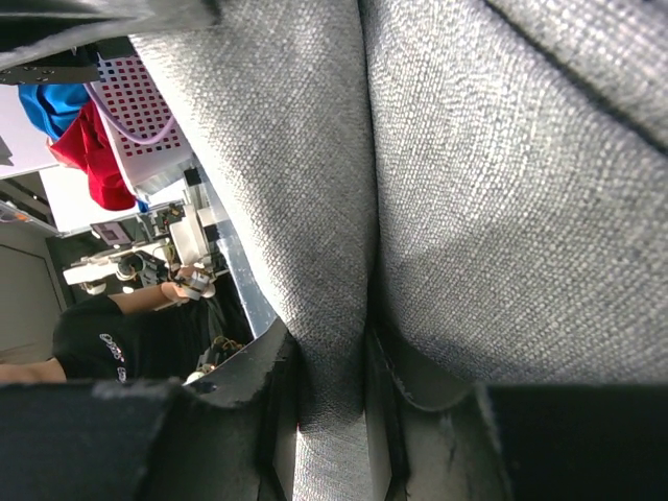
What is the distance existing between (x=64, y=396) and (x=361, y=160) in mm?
79

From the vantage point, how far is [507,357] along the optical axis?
0.273ft

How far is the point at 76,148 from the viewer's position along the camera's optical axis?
1.888 ft

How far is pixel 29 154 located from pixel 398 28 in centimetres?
216.2

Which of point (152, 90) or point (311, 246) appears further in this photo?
point (152, 90)

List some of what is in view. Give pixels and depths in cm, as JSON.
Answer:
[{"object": "napkin", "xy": [470, 157], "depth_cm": 7.5}]

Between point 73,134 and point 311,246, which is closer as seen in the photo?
point 311,246

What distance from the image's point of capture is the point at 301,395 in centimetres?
11.5

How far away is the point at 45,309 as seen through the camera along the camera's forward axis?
3.371 m

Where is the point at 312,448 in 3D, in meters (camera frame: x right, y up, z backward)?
(-0.008, -0.059, -0.123)

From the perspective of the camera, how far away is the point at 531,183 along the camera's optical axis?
0.209 ft

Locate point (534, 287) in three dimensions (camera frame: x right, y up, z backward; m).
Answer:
(0.034, -0.006, -0.070)

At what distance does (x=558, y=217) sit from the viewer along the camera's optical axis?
6.1 cm

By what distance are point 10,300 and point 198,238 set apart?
3.172 metres

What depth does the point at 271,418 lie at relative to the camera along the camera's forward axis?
0.073 meters

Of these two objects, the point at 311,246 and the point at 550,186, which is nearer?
the point at 550,186

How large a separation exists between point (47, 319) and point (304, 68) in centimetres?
413.9

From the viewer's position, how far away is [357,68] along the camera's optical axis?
0.090 metres
